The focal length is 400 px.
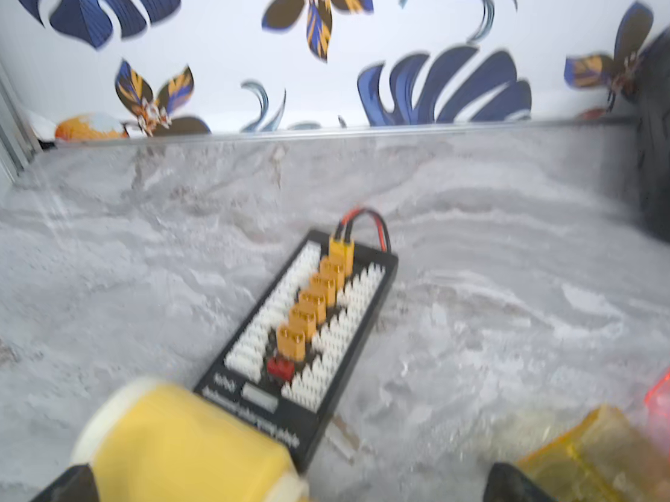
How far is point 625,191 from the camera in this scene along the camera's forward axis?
1.209 feet

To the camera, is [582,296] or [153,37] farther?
[153,37]

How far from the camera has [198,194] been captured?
1.160ft

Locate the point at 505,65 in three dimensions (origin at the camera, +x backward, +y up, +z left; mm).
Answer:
(-469, 190, -183)

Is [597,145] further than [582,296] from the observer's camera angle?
Yes

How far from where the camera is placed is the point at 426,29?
17.18 inches

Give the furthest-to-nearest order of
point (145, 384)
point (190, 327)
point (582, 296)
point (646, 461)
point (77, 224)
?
point (77, 224) → point (582, 296) → point (190, 327) → point (646, 461) → point (145, 384)

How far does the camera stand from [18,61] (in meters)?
0.405

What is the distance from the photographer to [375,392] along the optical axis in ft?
0.741

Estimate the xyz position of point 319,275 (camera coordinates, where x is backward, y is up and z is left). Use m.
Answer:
(-0.253, -0.014, 0.011)

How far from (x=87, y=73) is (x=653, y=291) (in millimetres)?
539

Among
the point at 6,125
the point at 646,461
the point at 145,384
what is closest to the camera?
the point at 145,384

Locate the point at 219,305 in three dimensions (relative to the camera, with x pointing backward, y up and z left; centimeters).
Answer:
(-26.5, -3.4, 7.9)

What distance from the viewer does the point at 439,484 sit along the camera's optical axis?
7.68 inches

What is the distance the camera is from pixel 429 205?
35.0 centimetres

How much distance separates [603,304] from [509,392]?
0.098 m

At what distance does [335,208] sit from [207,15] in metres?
0.237

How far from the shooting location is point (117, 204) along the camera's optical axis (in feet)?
1.116

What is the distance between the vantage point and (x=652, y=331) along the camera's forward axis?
264 millimetres

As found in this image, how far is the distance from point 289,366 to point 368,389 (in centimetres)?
4.7

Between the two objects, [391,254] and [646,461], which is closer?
[646,461]

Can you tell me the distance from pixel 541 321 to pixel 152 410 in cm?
23.4

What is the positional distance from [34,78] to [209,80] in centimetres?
19.3
